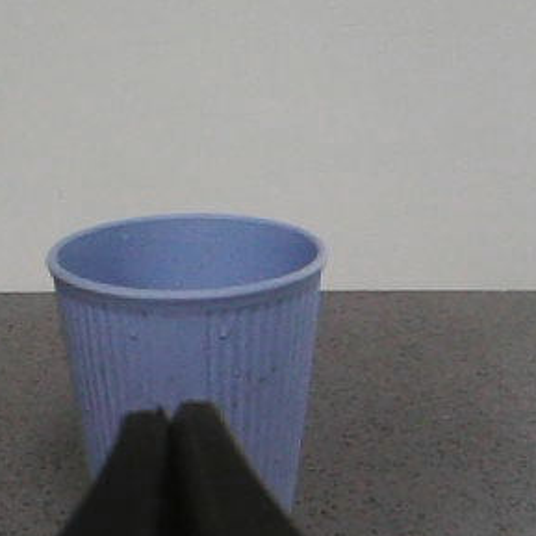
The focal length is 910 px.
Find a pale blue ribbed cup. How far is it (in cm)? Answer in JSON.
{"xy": [180, 306], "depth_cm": 22.9}
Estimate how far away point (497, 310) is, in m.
0.500
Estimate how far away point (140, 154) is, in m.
0.535
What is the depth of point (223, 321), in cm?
23.3
